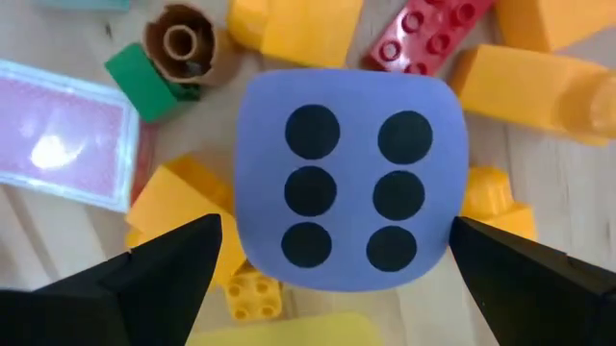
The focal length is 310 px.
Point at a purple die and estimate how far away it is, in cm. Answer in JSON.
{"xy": [348, 178], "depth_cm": 10.1}
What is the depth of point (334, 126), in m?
0.098
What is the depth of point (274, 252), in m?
0.108
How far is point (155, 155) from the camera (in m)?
0.183
